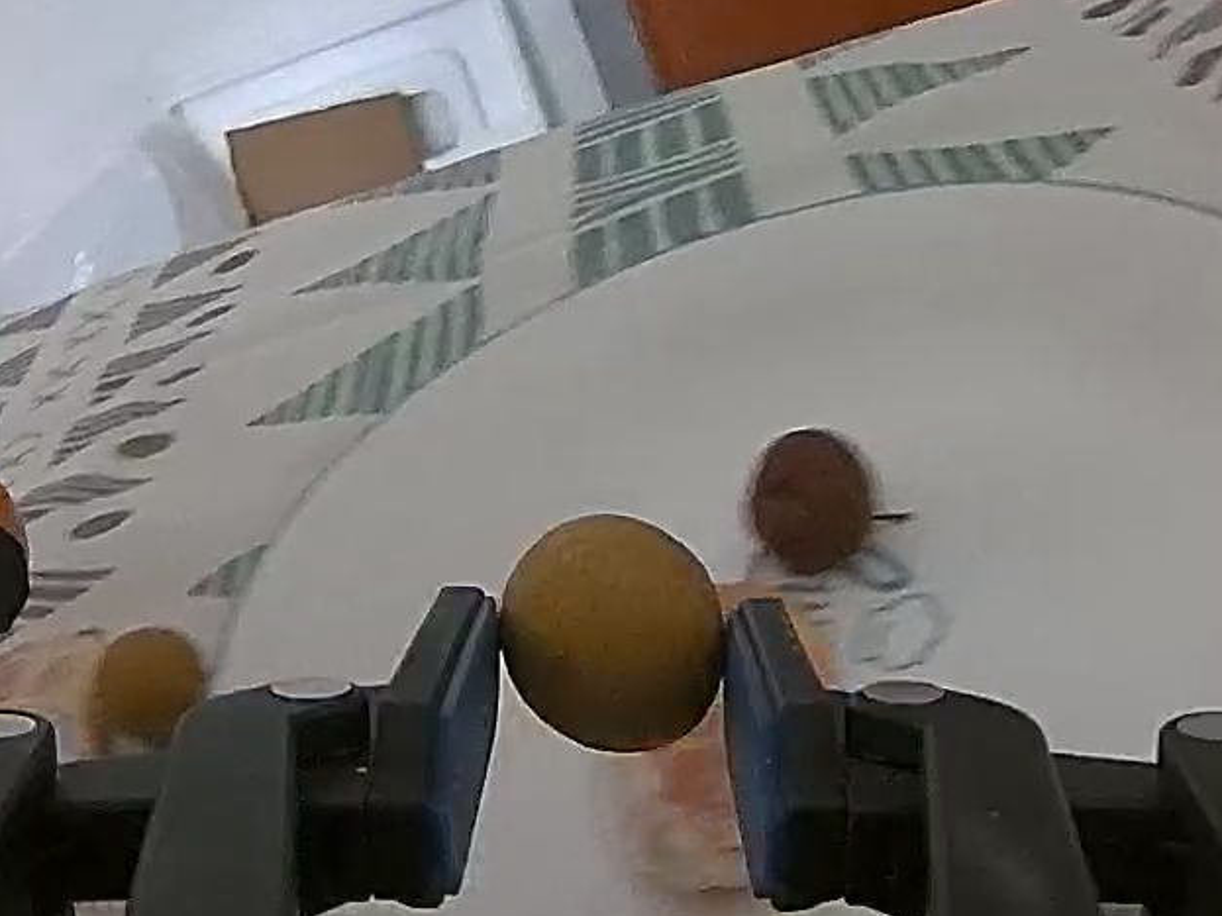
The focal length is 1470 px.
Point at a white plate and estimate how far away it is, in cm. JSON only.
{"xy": [1128, 428], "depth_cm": 26.1}
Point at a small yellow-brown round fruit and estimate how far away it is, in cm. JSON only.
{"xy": [605, 605], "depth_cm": 12.9}
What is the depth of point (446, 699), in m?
0.107
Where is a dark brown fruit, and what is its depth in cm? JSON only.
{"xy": [813, 489], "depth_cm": 26.7}
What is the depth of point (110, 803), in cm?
8.7
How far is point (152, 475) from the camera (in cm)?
41.3
